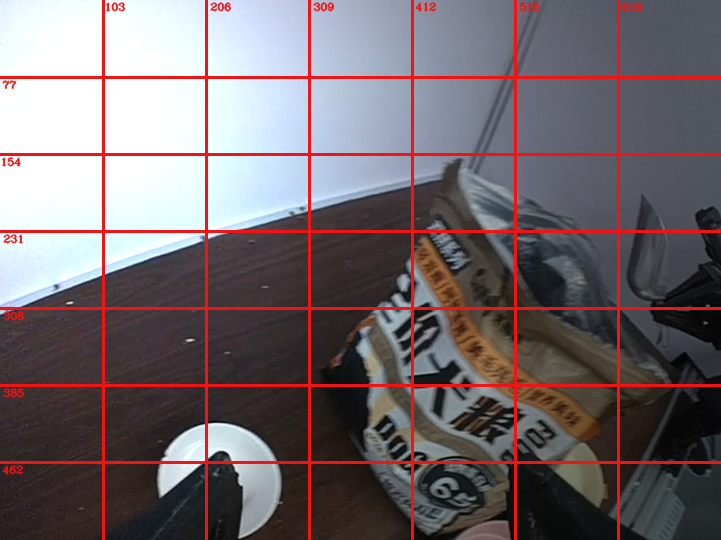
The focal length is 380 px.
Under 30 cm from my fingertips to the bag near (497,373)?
yes
